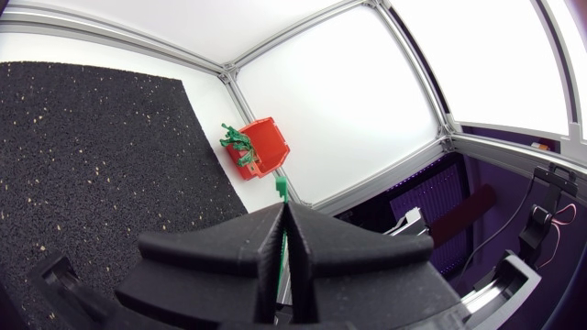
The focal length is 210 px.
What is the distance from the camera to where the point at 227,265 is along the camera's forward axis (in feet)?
0.120

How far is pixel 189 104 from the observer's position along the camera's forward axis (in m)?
0.490

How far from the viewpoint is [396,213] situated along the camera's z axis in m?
2.404

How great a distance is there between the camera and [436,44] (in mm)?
537

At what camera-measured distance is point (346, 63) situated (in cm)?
77.3

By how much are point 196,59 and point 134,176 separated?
1.599 ft

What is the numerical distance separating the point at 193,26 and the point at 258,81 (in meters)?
0.402

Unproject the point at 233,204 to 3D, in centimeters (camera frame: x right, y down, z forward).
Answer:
(-12.2, 13.1, 47.0)

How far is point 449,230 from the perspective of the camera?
6.201 ft

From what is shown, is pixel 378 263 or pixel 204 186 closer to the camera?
pixel 378 263

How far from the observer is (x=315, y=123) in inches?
32.92

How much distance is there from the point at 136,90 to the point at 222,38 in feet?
1.360

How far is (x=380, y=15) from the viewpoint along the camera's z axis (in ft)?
2.309

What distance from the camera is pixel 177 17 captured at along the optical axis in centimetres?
40.7

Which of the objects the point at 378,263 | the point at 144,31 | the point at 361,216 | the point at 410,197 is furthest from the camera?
the point at 410,197

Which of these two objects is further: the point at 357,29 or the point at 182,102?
the point at 357,29

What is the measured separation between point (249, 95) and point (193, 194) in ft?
1.954

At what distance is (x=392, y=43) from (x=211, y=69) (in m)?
0.752

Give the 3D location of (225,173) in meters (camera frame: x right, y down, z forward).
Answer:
(-0.149, 0.060, 0.504)

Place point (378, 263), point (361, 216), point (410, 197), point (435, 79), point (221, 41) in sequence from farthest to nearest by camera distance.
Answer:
1. point (410, 197)
2. point (361, 216)
3. point (435, 79)
4. point (221, 41)
5. point (378, 263)

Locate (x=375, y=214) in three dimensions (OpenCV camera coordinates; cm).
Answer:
(108.0, 76.9, 223.0)

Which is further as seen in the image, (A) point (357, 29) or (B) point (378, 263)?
(A) point (357, 29)

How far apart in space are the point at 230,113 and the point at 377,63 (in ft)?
2.055
